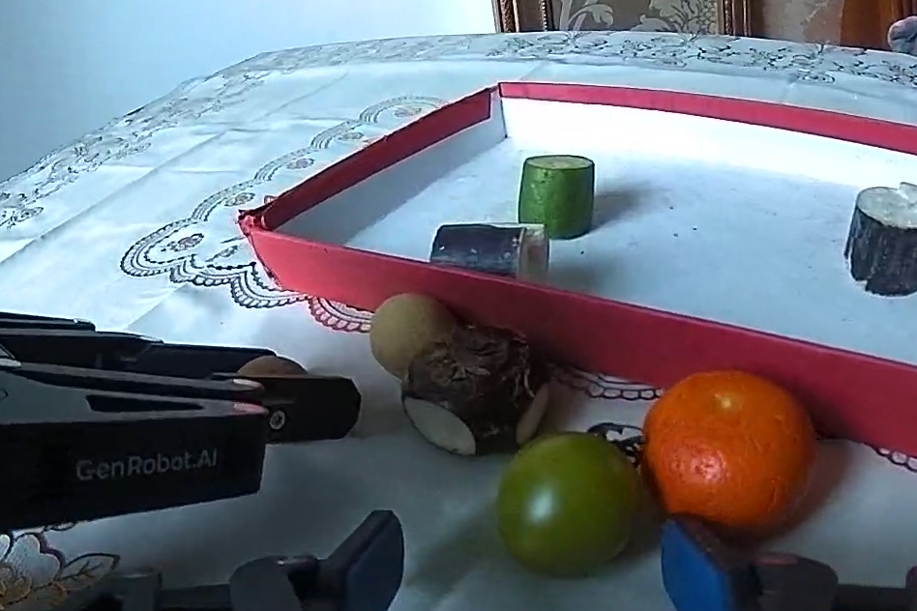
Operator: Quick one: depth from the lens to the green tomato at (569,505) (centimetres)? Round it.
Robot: 15
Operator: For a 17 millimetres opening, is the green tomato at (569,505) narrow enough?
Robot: no
